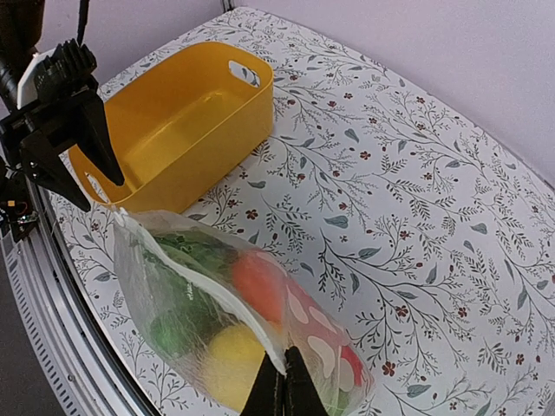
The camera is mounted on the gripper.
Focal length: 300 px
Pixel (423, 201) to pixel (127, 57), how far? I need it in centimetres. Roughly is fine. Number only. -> 78
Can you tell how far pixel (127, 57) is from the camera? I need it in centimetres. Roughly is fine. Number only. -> 66
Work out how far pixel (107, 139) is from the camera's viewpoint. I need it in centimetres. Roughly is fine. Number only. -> 22
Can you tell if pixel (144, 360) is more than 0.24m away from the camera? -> yes
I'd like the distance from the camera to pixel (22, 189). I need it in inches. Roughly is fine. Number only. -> 18
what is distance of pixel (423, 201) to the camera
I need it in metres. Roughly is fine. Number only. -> 0.41
